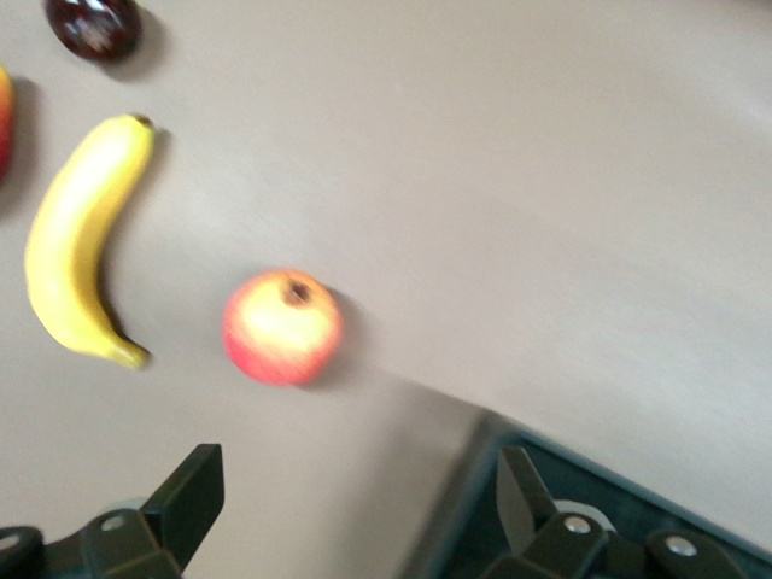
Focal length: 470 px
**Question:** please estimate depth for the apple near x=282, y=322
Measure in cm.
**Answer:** 29.0 cm

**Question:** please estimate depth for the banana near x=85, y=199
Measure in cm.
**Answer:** 34.4 cm

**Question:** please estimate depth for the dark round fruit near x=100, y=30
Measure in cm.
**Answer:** 33.9 cm

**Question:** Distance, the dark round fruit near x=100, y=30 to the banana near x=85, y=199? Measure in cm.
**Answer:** 12.3 cm

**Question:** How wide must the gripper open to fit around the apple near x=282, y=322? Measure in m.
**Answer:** 0.076 m

